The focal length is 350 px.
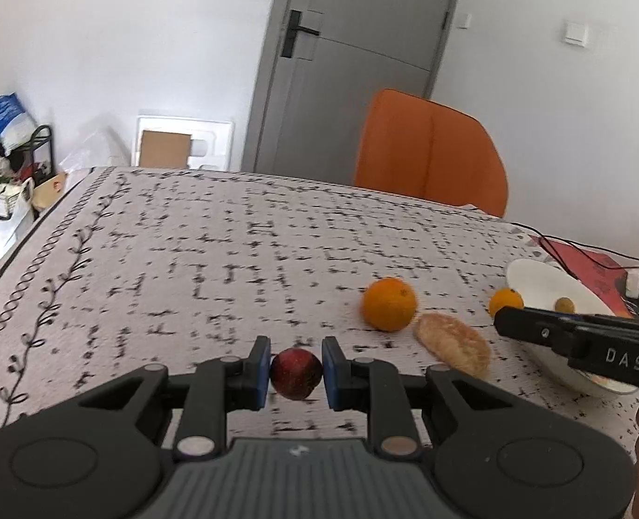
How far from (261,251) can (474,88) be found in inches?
57.62

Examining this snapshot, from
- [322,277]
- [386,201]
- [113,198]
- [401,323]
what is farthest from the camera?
[386,201]

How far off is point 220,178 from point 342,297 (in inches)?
9.59

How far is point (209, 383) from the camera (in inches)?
3.26

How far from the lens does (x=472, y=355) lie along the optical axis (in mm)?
237

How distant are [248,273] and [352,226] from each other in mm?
156

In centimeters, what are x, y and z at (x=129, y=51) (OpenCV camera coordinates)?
(-83.7, -94.7, 118.4)

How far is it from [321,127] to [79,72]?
1233 mm

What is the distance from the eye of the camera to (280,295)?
0.843ft

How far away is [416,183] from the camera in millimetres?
806

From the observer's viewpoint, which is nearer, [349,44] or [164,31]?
[164,31]

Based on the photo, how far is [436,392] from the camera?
0.085 metres

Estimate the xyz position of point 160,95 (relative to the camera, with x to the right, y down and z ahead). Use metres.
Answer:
(-0.720, -0.760, 1.345)

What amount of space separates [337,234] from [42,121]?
174.4cm

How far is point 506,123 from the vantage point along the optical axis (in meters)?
1.144

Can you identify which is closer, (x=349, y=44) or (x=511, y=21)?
(x=511, y=21)

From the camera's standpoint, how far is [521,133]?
107.6cm

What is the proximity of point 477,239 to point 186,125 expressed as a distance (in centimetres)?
141.4

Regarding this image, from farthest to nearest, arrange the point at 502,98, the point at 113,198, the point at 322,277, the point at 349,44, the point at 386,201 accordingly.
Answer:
1. the point at 349,44
2. the point at 502,98
3. the point at 386,201
4. the point at 113,198
5. the point at 322,277

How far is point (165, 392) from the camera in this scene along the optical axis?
0.084 meters

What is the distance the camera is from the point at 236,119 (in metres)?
1.507

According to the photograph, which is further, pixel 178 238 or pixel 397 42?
pixel 397 42

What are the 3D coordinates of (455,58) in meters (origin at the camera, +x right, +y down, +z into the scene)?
(0.681, -0.982, 1.408)
